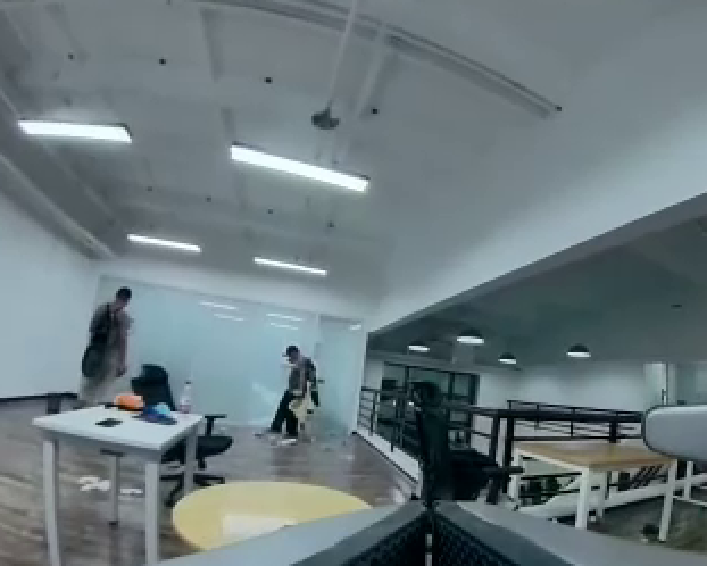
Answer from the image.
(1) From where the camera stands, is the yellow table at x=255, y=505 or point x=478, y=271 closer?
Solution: the yellow table at x=255, y=505
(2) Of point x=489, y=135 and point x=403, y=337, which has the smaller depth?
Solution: point x=489, y=135
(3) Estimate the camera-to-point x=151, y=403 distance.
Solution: 267 centimeters
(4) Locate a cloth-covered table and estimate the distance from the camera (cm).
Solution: No cloth-covered table in view, so I can't say.
